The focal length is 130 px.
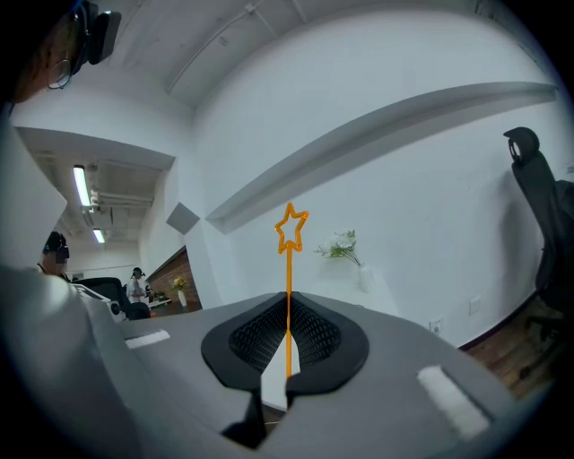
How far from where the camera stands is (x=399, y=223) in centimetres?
51.7

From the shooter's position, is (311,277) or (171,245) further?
(171,245)

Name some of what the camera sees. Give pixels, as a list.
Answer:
- star stick (289, 269)

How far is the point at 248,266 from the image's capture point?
939 mm

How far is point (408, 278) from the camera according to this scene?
0.492m

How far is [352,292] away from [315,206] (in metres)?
0.468

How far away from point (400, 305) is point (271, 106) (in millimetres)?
1301

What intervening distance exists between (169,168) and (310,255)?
1528mm

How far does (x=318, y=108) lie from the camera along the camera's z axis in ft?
1.704

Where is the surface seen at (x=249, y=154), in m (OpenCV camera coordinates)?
(-0.223, -0.425, 0.717)

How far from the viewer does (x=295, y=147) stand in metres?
0.581

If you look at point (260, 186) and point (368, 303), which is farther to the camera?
point (260, 186)

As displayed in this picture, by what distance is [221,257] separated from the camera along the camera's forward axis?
0.950 metres

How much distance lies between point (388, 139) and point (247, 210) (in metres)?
0.951

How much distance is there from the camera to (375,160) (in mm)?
555

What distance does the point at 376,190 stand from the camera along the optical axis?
1.844ft

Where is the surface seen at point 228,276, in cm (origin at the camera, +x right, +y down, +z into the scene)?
(-44.6, 36.5, 92.9)

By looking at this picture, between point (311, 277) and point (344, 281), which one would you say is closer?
point (344, 281)
